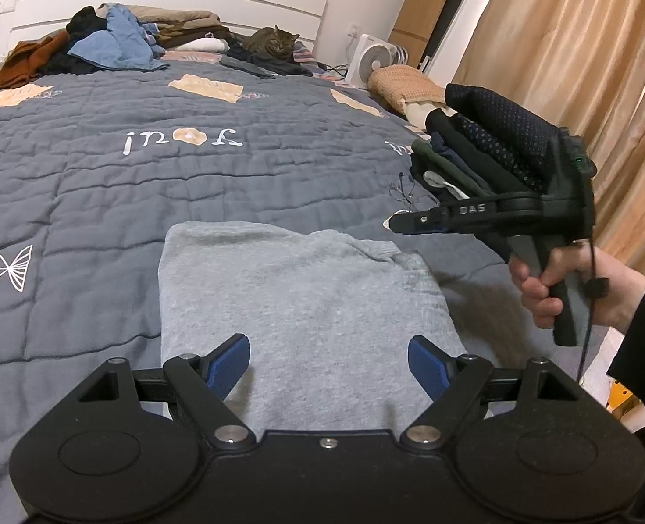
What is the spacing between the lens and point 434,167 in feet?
1.899

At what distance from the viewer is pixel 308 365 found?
0.191 meters

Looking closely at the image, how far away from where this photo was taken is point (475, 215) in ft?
0.723

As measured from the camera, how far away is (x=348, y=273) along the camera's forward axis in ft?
0.913

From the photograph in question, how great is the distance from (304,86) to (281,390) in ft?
3.539

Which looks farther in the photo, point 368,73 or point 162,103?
point 368,73

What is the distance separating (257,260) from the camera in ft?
0.855

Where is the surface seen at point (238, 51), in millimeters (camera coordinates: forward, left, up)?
(1189, 374, 918)

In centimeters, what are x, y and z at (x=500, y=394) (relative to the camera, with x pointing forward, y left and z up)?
(8.5, -5.5, -4.2)

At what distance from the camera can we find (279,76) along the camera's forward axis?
1.062 metres

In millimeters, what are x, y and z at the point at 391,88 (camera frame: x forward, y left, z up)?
(1487, -349, 887)

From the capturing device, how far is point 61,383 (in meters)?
0.155

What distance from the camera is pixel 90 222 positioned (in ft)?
0.883

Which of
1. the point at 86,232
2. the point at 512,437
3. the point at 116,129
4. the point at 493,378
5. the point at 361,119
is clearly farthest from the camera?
the point at 361,119

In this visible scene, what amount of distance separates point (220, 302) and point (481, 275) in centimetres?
35.5

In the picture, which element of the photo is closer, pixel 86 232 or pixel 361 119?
pixel 86 232

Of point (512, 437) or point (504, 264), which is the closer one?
point (512, 437)

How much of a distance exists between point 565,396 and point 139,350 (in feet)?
0.783

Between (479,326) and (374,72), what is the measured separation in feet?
5.575

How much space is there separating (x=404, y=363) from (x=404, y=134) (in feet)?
2.765

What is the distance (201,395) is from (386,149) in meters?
0.704

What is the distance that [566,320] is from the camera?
218 mm

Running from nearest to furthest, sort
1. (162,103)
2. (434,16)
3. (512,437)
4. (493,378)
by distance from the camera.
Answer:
(512,437) < (493,378) < (162,103) < (434,16)
